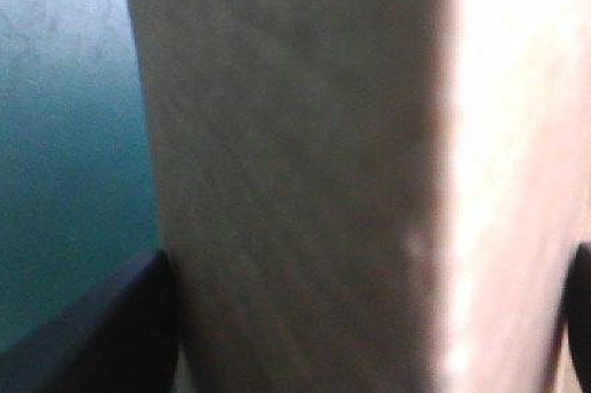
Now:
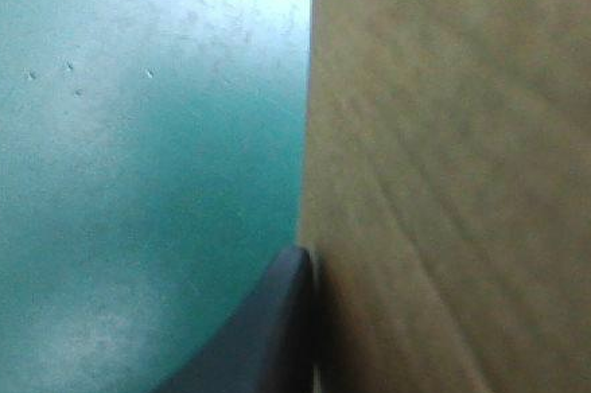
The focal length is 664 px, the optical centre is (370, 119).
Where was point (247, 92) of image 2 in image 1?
[60, 87]
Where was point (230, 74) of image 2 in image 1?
[36, 68]
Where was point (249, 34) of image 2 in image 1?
[54, 18]
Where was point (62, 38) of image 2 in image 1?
out of view
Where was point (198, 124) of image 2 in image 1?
[1, 132]
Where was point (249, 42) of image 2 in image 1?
[56, 28]
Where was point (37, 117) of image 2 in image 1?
out of view
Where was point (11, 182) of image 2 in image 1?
out of view
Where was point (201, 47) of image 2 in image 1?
out of view
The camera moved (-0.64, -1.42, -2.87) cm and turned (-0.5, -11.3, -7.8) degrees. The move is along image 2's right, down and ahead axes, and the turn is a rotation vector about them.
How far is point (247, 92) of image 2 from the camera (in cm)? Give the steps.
Same point in image 1: (60, 87)
Lens distortion: small
Without the rotation = (60, 87) rotated by (0.5, 11.3, 7.8) degrees = (214, 53)
Shift in y = 53 - 92 = -39 px
Pixels from centre = 53 - 119 = -66 px
Depth = (focal length * move down - pixels from centre * move ahead) / shift = (664 * (-1.42) - (-66) * (-2.87)) / (-39) = (-942.88 - 189.42) / (-39) = -1132.3 / (-39) = 29.0 cm
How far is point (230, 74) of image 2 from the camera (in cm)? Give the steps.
Same point in image 1: (36, 68)
Lens distortion: small
Without the rotation = (36, 68) rotated by (0.5, 11.3, 7.8) degrees = (196, 33)
Shift in y = 33 - 74 = -41 px
Pixels from centre = 33 - 119 = -86 px
Depth = (focal length * move down - pixels from centre * move ahead) / shift = (664 * (-1.42) - (-86) * (-2.87)) / (-41) = (-942.88 - 246.82) / (-41) = -1189.7 / (-41) = 29.0 cm
